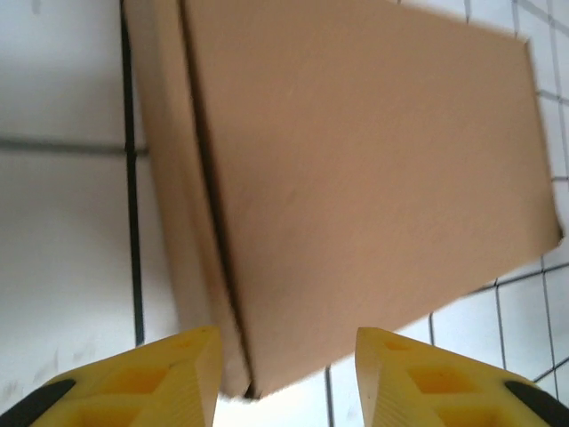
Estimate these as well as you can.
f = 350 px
[request] Report the depth value at the box at (356, 178). In cm, please. A rough figure will do. Answer in JSON.
[reply] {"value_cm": 15}
[request] Report the depth value at the spot at (109, 298). In cm, please. A rough figure will do. Answer in JSON.
[reply] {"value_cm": 14}
[request] Report the depth value at the spot at (264, 84). In cm, please. A rough figure will do. Answer in JSON.
[reply] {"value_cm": 13}
[request] Report the depth value at the spot at (397, 253). In cm, please. A rough figure will do. Answer in JSON.
[reply] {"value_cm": 16}
